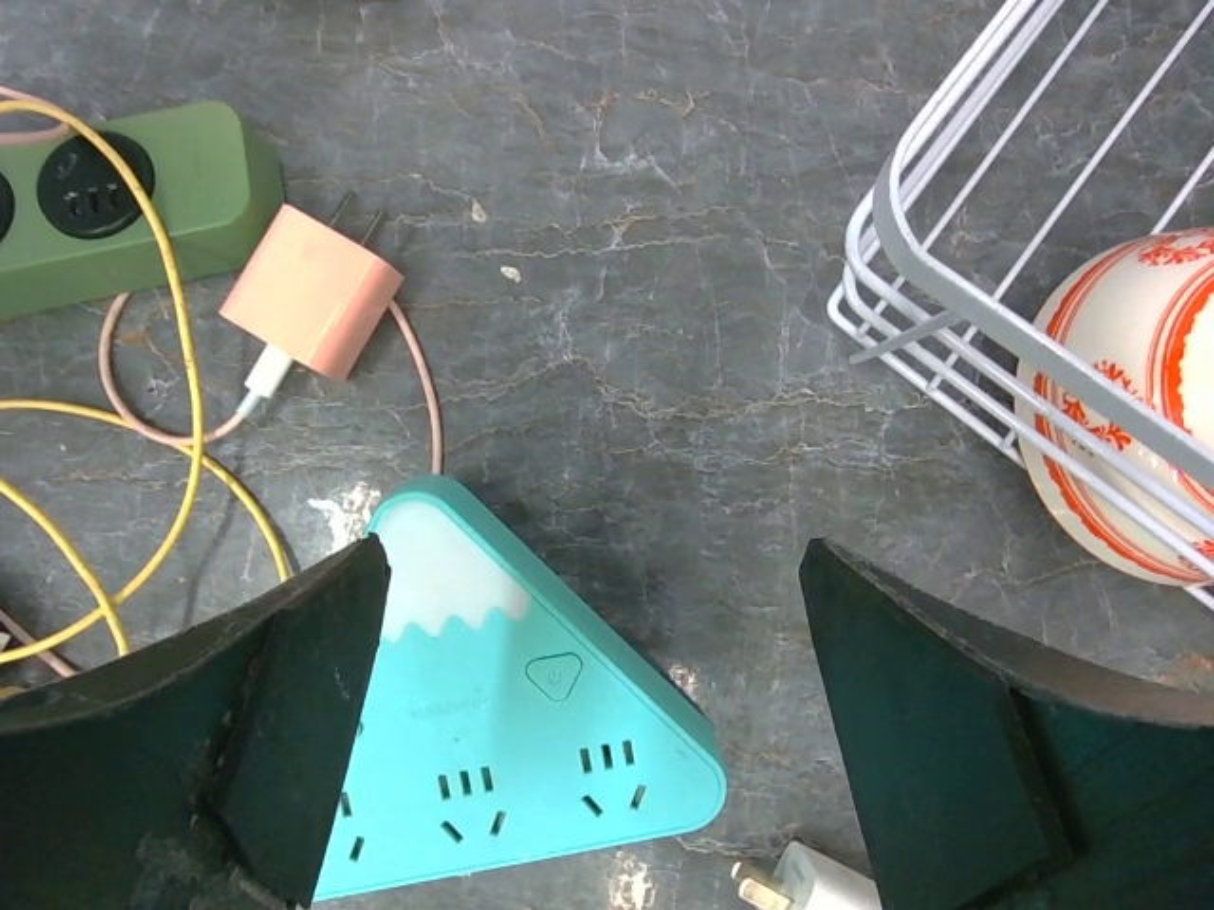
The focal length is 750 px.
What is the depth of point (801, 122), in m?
0.271
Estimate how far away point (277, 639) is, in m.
0.100
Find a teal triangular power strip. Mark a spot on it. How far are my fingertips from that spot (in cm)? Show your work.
Where the fingertips would meet: at (593, 560), depth ≈ 14.9 cm
Teal triangular power strip: at (520, 740), depth ≈ 21.4 cm
Ahead = object depth − fingertip depth = 21.4 − 14.9 = 6.5 cm
Right of the fingertips ≈ -2.2 cm
Down from the fingertips ≈ 6.1 cm
Straight-line distance = √(ahead² + right² + down²) = √(6.5² + (-2.2)² + 6.1²) = 9.2 cm
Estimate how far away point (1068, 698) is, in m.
0.073
